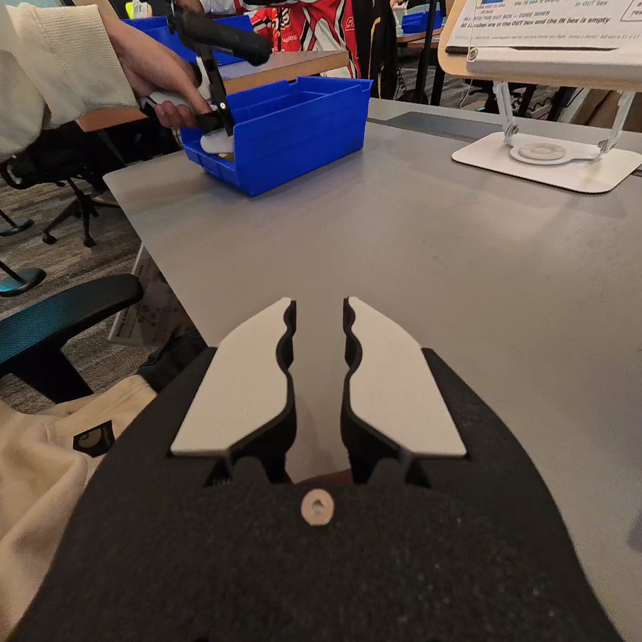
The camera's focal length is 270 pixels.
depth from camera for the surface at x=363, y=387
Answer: 79 millimetres
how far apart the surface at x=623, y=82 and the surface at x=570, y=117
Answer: 2627 millimetres
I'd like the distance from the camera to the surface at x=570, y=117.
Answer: 1989 millimetres
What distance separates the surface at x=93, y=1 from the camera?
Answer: 796 millimetres
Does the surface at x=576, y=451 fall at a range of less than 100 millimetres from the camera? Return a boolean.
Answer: false
